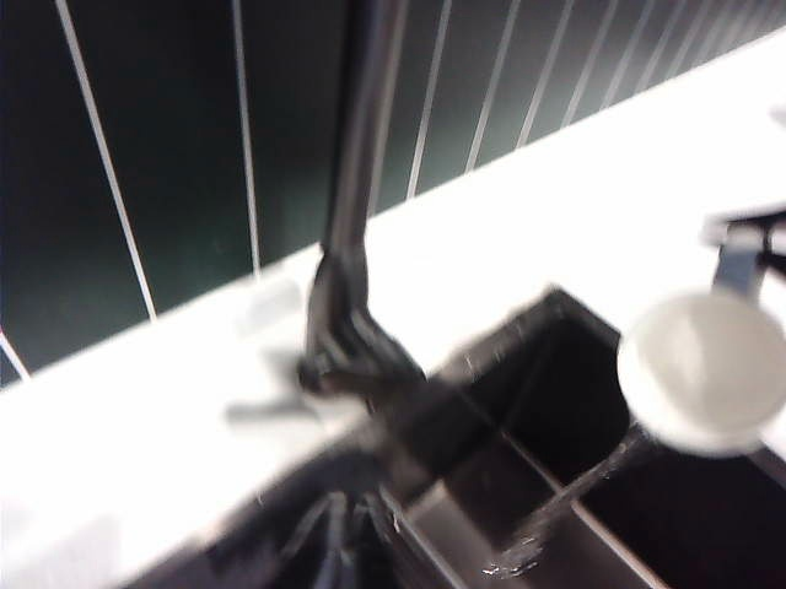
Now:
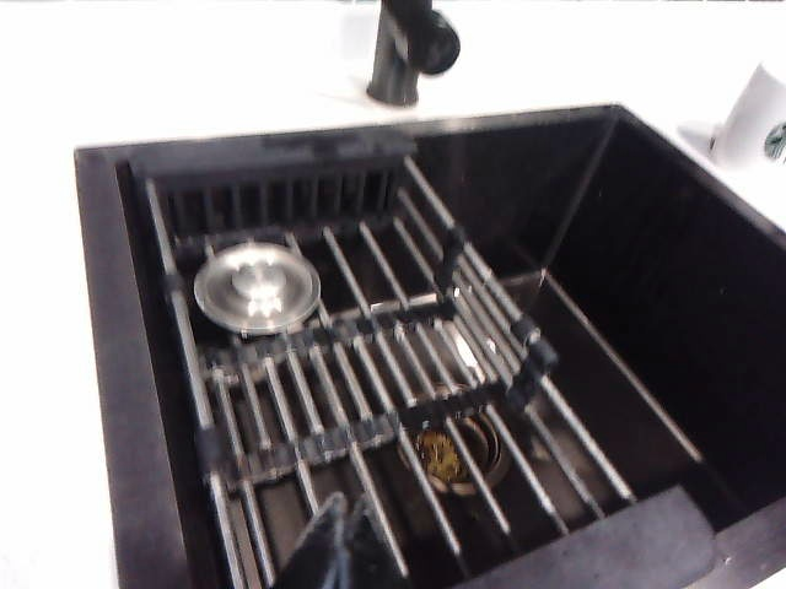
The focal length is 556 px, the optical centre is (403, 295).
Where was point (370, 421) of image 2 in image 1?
out of view
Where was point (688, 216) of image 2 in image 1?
hidden
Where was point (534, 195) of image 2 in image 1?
[492, 398]
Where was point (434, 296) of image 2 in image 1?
out of view
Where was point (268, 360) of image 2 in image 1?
out of view
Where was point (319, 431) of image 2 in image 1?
out of view
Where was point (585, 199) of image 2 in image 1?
[539, 378]
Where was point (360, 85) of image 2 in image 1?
[285, 365]
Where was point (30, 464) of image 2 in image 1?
out of view
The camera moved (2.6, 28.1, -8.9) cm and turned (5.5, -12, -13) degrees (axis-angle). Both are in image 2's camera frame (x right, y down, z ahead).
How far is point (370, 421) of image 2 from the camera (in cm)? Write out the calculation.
Same point in image 1: out of view, so can't triangulate
Estimated depth ≈ 34.8 cm
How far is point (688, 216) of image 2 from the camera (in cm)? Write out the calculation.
Same point in image 1: hidden, so can't triangulate
Estimated depth ≈ 49.9 cm
